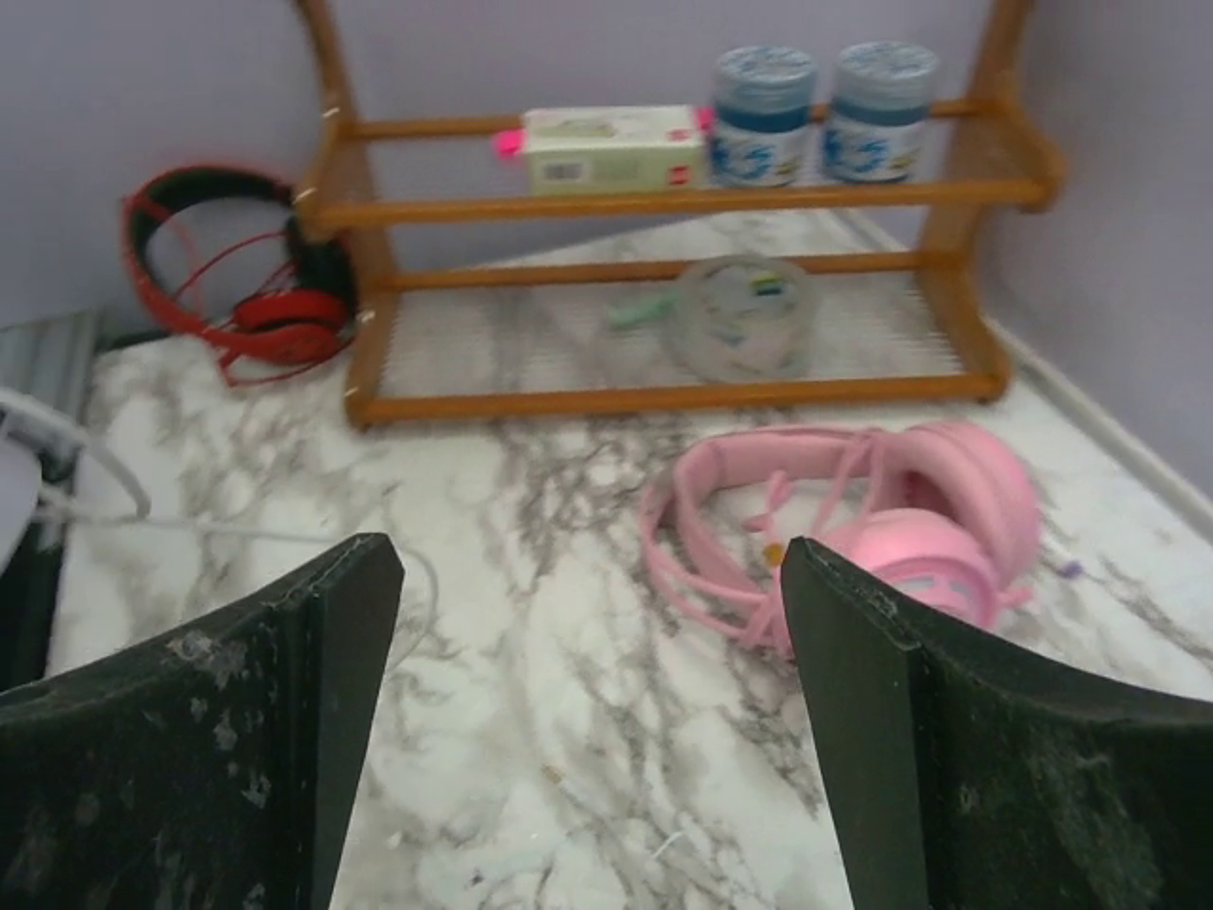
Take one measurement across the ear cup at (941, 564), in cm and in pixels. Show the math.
Physical size ≈ 7.8 cm
Edge pixels: (860, 519), (997, 596)
Apparent size = √((997 − 860)² + (596 − 519)²) = 157 px
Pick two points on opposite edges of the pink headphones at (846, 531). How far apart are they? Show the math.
Physical size ≈ 21.7 cm
Edge pixels: (647, 562), (1036, 503)
Apparent size = √((1036 − 647)² + (562 − 503)²) = 393 px
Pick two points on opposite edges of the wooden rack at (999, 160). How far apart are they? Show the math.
Physical size ≈ 49.9 cm
Edge pixels: (298, 213), (984, 213)
Apparent size = 984 − 298 = 686 px
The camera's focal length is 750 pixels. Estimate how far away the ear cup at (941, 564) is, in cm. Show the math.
Distance from the camera = focal length × physical size / apparent size = 750 × 7.8 / 157 = 37.3 cm
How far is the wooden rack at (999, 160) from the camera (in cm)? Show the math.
Distance from the camera = focal length × physical size / apparent size = 750 × 49.9 / 686 = 54.6 cm
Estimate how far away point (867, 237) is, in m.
0.738
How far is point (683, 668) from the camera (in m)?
0.427
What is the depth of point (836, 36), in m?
0.723
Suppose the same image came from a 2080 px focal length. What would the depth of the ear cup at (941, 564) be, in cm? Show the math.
Distance from the camera = focal length × physical size / apparent size = 2080 × 7.8 / 157 = 103.3 cm
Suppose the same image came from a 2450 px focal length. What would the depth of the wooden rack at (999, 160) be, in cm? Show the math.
Distance from the camera = focal length × physical size / apparent size = 2450 × 49.9 / 686 = 178.2 cm
